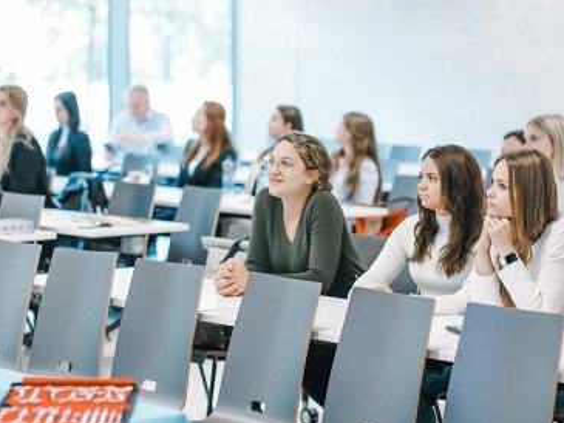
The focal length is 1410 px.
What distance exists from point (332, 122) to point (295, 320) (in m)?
9.52

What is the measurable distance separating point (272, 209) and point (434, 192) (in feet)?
2.50

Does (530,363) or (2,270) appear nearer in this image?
(530,363)

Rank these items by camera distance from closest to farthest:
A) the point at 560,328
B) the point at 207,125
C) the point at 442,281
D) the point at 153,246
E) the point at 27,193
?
the point at 560,328, the point at 442,281, the point at 27,193, the point at 207,125, the point at 153,246

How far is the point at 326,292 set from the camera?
5471 millimetres

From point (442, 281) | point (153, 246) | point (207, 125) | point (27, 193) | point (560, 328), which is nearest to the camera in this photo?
point (560, 328)

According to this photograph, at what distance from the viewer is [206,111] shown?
9.66 m

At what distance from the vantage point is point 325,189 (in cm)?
556

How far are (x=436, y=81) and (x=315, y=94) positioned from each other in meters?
1.56

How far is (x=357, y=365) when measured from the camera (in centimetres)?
428

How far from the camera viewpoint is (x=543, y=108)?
12.0 metres

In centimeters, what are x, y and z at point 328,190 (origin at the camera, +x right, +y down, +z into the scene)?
(18, -8, 556)

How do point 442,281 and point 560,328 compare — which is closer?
point 560,328

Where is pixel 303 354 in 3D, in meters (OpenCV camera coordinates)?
(0.07, 0.45, 4.40)

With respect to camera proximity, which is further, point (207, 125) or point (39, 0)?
point (39, 0)

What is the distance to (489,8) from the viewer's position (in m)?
12.4

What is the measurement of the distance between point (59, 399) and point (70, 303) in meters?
1.62

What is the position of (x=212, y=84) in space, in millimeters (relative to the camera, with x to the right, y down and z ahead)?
(-720, -1325, 14709)

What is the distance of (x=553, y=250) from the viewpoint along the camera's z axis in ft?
15.3

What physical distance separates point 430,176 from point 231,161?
4593 millimetres

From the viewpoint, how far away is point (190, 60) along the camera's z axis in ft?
47.6

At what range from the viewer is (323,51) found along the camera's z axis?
13965 millimetres

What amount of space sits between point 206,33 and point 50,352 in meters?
9.87
